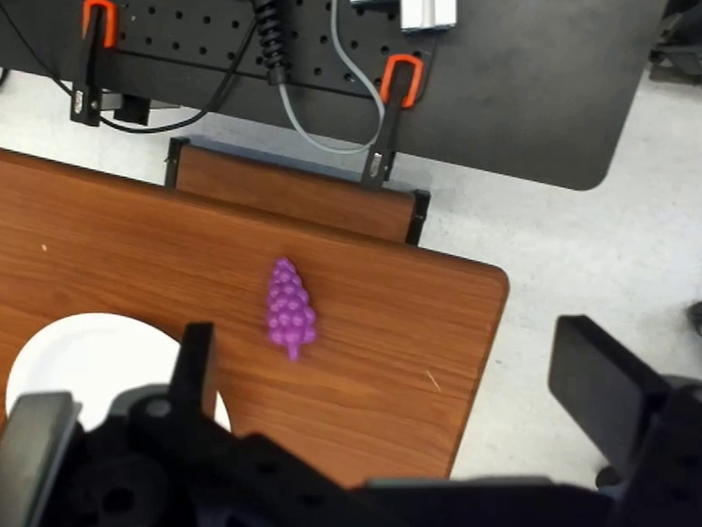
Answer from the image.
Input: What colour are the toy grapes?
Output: Purple
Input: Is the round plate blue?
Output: No, it's white.
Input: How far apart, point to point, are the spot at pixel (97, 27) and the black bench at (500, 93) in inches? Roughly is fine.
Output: Around 13 inches, point to point.
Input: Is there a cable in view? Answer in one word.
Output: Yes
